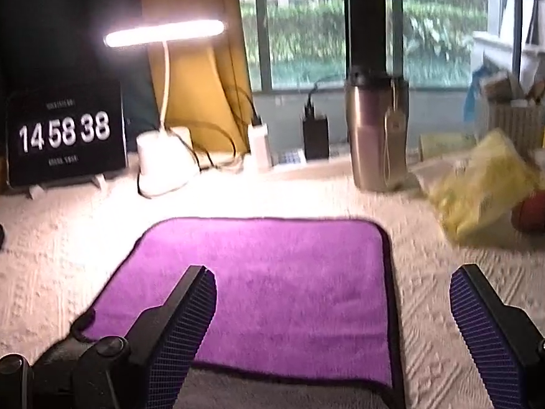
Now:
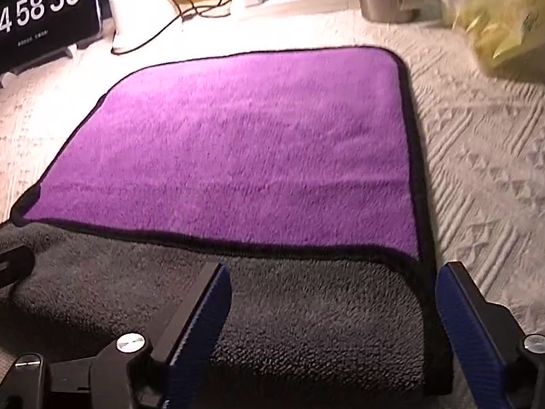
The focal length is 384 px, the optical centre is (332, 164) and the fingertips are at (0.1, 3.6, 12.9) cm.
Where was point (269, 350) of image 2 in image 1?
out of view
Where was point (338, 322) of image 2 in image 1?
out of view
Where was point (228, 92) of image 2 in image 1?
[249, 253]
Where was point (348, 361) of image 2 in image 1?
out of view
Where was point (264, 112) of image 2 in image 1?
[280, 275]
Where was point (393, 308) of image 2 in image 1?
out of view
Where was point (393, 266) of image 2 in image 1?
[375, 391]
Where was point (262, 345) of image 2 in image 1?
out of view
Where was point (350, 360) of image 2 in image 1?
out of view
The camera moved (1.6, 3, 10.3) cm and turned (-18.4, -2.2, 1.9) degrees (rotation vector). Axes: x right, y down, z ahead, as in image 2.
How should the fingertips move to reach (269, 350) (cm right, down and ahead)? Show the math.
In image 1: out of view, so can't triangulate
Depth by eye ≈ 13.6 cm
Right of the camera ≈ -2.4 cm
Down from the camera ≈ 7.3 cm
From the fingertips = (right, down, depth) − fingertips = (-2.4, 7.3, 13.6) − (0.1, 3.6, 12.9) = (-2.5, 3.7, 0.7) cm
Between the fingers? no
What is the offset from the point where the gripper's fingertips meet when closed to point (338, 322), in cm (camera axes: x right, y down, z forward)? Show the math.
In image 1: out of view, so can't triangulate
Depth by eye ≈ 14.7 cm
Right of the camera ≈ 0.2 cm
Down from the camera ≈ 6.4 cm
From the fingertips = (right, down, depth) − fingertips = (0.2, 6.4, 14.7) − (0.1, 3.6, 12.9) = (0.1, 2.8, 1.8) cm
Between the fingers? no
